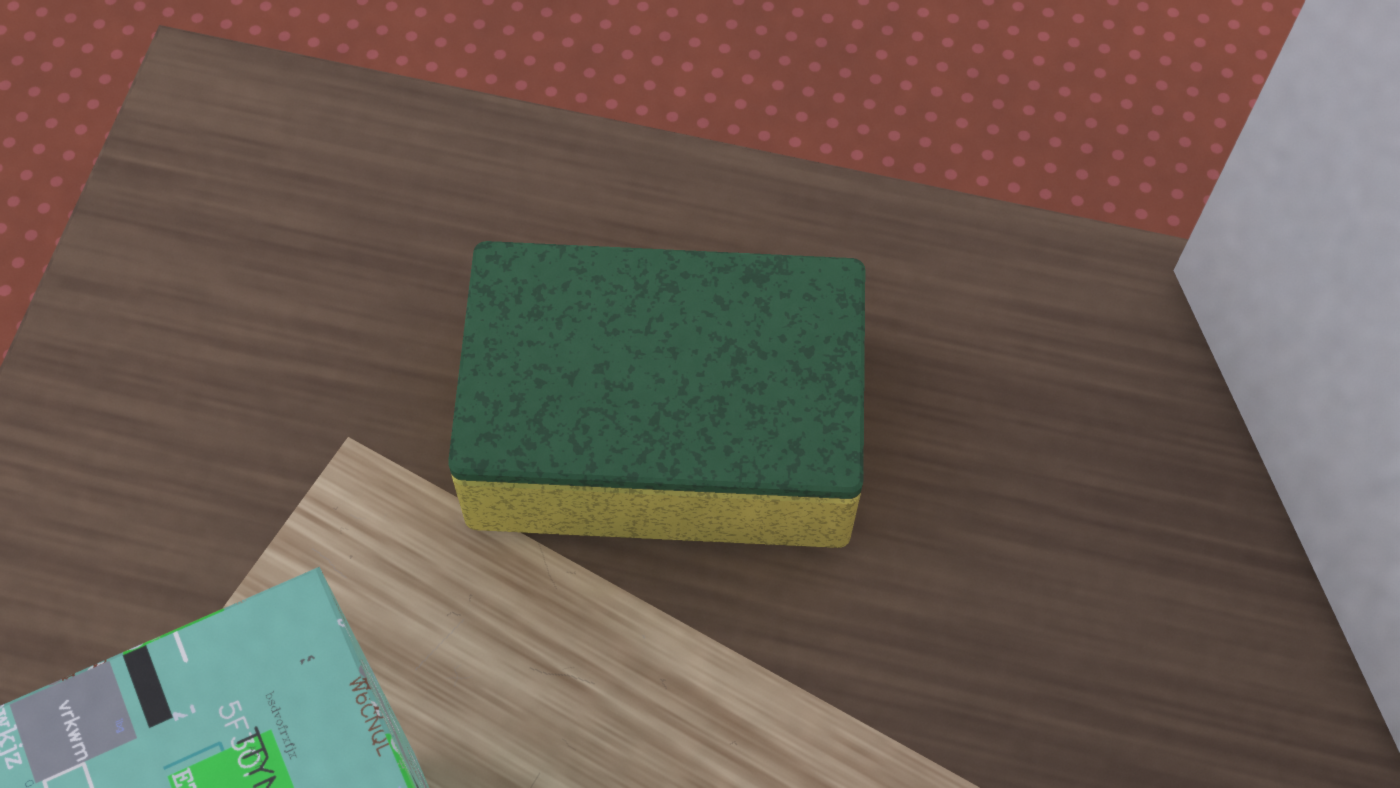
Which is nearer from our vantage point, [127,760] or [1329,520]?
[127,760]

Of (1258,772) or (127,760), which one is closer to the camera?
(127,760)

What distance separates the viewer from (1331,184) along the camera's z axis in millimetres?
401

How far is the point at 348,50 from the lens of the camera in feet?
5.485

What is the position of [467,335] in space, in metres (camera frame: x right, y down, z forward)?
(-0.057, -0.014, 0.445)

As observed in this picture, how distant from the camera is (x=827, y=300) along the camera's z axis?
450 mm

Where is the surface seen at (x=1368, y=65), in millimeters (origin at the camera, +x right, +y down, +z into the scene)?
(138, -68, 374)

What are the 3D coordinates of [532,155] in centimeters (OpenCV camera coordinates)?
(-4.8, -6.8, 51.6)

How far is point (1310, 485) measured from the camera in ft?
1.472

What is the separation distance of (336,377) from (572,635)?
0.098 metres

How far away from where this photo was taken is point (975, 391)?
1.588 ft

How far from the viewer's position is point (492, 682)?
1.466ft

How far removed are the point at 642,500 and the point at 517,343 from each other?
50 millimetres

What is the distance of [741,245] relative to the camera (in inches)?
19.82

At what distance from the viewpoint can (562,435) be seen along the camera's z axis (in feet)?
1.422

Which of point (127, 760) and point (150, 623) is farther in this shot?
point (150, 623)

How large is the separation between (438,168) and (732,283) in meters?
0.109

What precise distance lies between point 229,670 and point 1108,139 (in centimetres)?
142.6

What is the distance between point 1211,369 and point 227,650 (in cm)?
28.5

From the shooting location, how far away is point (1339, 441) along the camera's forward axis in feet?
1.404
